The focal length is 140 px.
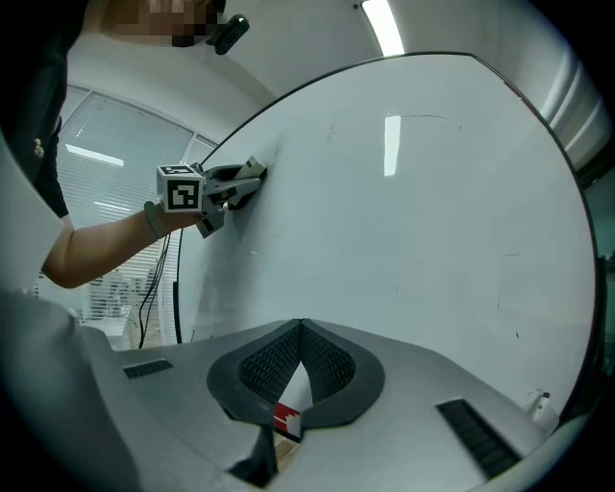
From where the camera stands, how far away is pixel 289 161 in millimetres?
264

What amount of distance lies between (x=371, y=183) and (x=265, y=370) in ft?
0.737

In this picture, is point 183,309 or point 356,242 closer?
point 356,242

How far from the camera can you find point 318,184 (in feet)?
0.732

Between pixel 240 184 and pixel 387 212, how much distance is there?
26.0 centimetres

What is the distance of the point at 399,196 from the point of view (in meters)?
0.161

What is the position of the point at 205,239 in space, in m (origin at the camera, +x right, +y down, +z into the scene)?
(-0.314, -0.019, 0.396)

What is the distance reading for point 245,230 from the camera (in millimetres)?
296

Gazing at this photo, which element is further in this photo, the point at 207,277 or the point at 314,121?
the point at 207,277

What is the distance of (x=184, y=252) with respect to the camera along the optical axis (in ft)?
1.620

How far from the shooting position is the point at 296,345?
3.71 inches

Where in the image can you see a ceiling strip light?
(381,25)

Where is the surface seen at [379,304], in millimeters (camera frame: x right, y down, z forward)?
(87, 70, 157)

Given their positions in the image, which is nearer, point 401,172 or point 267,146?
point 401,172

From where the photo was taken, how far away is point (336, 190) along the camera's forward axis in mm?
206

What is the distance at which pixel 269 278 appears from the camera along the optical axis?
0.245 meters

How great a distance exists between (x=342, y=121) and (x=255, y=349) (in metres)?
0.338

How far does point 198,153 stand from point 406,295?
159.7 centimetres
